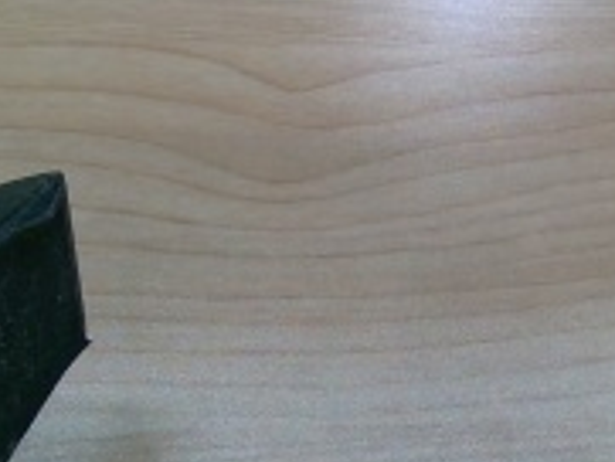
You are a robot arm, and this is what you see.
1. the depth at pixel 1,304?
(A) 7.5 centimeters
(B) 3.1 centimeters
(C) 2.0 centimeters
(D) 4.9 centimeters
A
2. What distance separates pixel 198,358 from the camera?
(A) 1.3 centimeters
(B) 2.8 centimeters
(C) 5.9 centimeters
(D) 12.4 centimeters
D
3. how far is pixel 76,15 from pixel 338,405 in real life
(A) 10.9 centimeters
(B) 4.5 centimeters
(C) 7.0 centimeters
A
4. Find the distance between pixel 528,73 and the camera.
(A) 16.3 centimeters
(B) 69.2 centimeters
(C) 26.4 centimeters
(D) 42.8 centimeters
A
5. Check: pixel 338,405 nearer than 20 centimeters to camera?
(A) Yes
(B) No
A
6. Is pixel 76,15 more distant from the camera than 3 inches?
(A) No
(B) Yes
B
